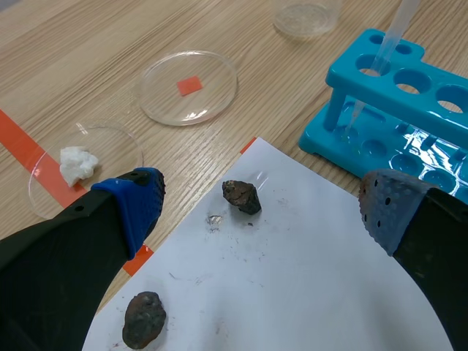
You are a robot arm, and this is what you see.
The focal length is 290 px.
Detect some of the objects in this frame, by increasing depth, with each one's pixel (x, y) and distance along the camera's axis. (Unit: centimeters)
- blue test tube rack: [412, 118], 14.3 cm
- dark brown rock: [145, 317], 15.2 cm
- white paper sheet: [304, 272], 17.5 cm
- dark brown rock: [243, 195], 18.3 cm
- white cotton ball: [76, 164], 21.4 cm
- clear petri dish: [118, 152], 23.4 cm
- clear petri dish: [189, 87], 26.3 cm
- clear plastic cup: [302, 18], 29.4 cm

